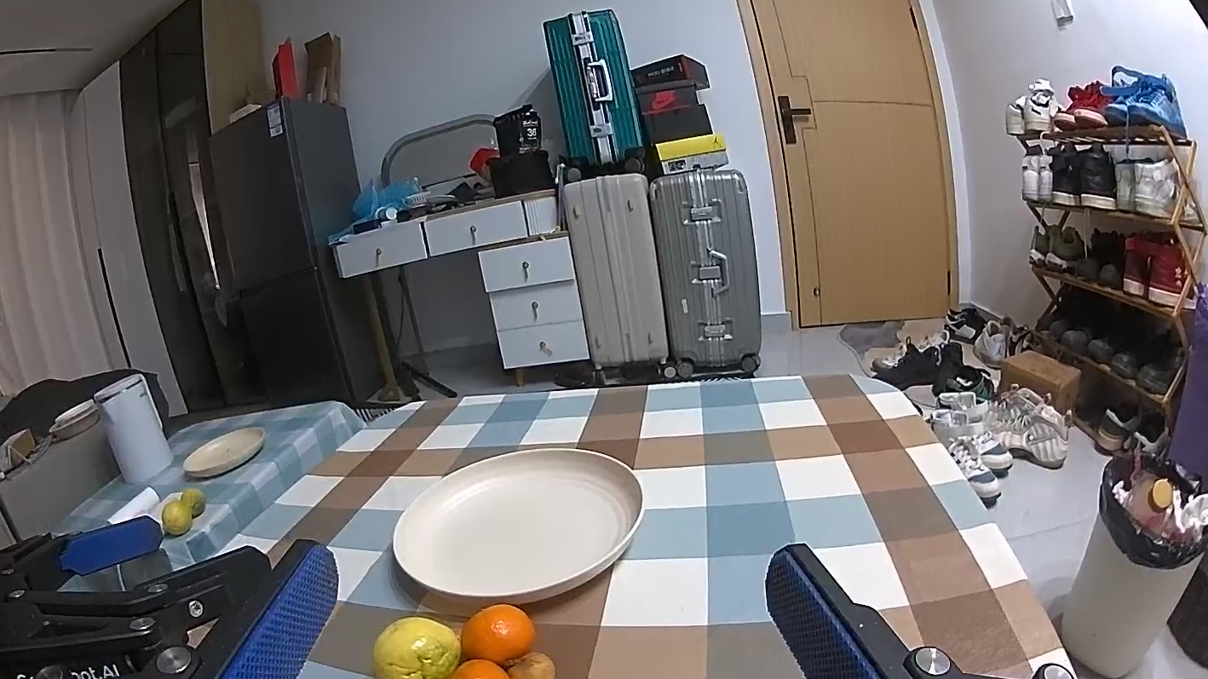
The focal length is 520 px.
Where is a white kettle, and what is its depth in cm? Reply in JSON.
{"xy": [131, 420], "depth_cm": 89.3}
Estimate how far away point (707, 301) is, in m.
1.785
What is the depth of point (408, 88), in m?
2.134
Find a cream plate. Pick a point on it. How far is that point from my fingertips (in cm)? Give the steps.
Where the fingertips would meet: at (555, 548), depth ≈ 12.9 cm
Cream plate: at (528, 524), depth ≈ 42.0 cm
Forward = object depth - fingertip depth = 42.0 - 12.9 = 29.1 cm
Right of the fingertips ≈ -1.9 cm
Down from the fingertips ≈ 6.1 cm
Distance = sqrt(forward^2 + right^2 + down^2) = sqrt(29.1^2 + (-1.9)^2 + 6.1^2) = 29.8 cm
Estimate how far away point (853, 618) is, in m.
0.077
